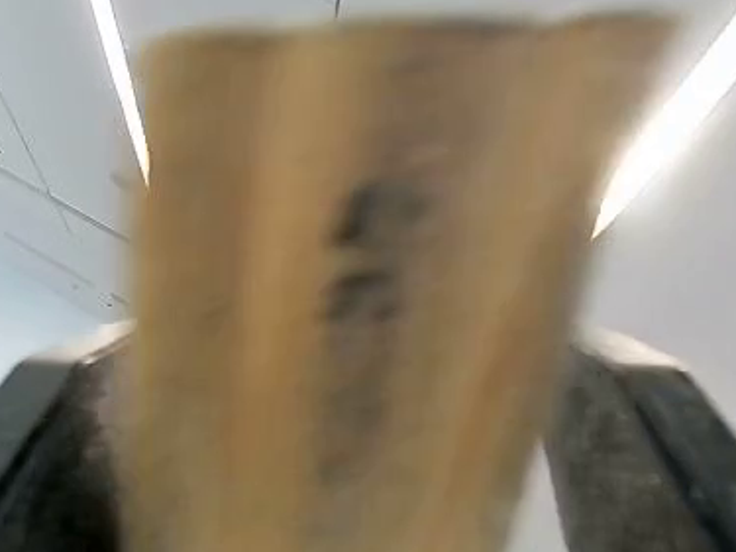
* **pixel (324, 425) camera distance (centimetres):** 7
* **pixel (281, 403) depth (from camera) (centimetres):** 7
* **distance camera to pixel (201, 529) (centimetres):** 7
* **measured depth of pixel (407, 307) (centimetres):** 7
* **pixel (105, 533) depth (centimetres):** 7
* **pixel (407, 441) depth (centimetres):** 7
